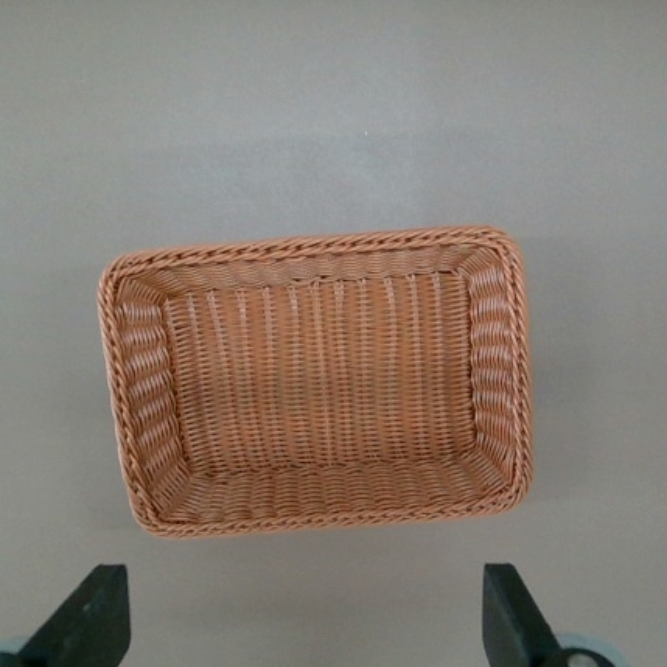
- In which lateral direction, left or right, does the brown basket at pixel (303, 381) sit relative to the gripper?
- Left
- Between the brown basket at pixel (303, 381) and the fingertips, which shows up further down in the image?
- The fingertips
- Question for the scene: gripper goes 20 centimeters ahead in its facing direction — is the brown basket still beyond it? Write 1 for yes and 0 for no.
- 1
